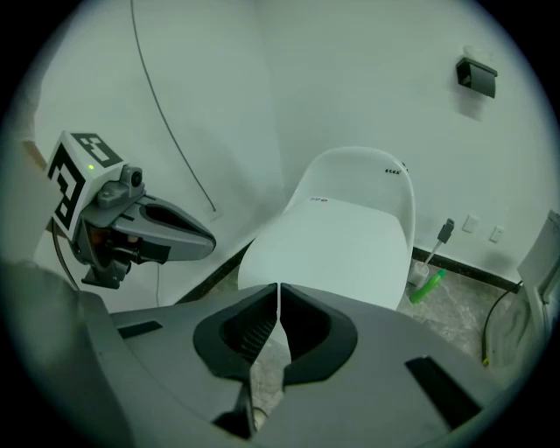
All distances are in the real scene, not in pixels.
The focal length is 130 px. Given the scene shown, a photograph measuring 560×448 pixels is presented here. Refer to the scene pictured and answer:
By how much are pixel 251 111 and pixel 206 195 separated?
0.529 m

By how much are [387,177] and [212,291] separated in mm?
923

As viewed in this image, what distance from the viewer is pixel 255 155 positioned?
0.721 meters

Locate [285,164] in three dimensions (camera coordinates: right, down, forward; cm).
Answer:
(3.9, -40.5, 91.7)

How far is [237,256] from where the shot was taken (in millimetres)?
748

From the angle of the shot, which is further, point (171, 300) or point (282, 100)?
point (282, 100)

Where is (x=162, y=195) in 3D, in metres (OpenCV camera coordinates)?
(-0.463, -0.099, 0.415)

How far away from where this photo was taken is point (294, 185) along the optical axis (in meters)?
0.968

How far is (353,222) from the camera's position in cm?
33.2

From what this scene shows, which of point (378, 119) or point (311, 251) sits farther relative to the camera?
point (378, 119)

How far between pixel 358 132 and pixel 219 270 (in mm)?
1032

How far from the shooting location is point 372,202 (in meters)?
0.372

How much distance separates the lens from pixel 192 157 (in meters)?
0.468

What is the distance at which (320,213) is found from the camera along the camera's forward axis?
0.387m

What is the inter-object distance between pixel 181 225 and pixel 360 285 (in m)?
0.296

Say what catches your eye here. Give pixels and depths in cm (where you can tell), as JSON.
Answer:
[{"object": "toilet brush", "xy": [442, 235]}, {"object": "lid", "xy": [337, 248], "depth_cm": 27.9}]

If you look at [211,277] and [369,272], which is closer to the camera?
[369,272]

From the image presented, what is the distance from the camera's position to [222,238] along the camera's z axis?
0.689 meters
